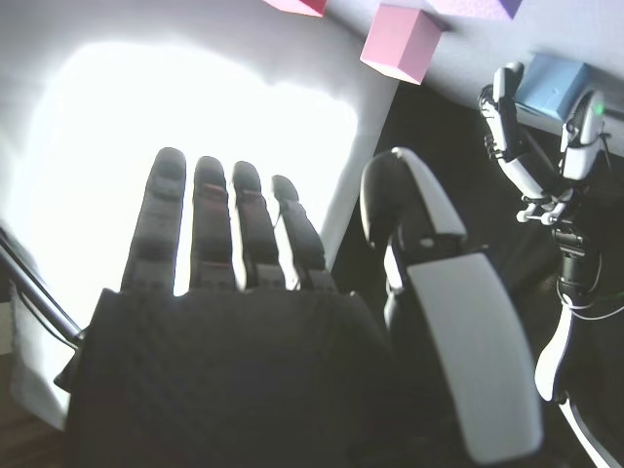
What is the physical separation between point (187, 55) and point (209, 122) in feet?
0.32

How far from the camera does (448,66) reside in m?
0.54

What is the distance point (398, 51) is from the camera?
372mm

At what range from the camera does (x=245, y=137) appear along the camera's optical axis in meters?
0.55

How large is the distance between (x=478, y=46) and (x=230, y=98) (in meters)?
0.36

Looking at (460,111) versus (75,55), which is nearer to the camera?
(75,55)

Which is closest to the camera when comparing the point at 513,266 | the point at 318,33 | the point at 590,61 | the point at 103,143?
the point at 590,61

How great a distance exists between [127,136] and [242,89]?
7.61 inches

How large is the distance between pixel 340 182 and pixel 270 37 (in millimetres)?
395

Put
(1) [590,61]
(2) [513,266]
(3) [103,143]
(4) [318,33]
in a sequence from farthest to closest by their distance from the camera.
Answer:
(2) [513,266] > (4) [318,33] > (3) [103,143] > (1) [590,61]

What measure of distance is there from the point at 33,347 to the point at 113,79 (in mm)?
417

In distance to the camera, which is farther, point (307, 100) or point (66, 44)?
point (307, 100)

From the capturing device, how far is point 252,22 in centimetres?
44.7

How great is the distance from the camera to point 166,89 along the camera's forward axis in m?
0.41

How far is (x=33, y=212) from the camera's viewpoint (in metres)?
0.37

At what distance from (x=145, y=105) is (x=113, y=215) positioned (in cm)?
16.4

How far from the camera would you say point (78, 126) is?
361 mm

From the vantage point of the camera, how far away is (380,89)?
735 millimetres

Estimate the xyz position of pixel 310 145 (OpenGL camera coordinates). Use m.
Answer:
(-0.006, 0.227, -0.668)

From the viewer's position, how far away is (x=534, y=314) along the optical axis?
2.779 ft

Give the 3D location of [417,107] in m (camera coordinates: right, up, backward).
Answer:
(0.307, 0.423, -0.903)

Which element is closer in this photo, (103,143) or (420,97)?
(103,143)

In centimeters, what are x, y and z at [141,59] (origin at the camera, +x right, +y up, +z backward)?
(-21.5, 24.0, -37.5)
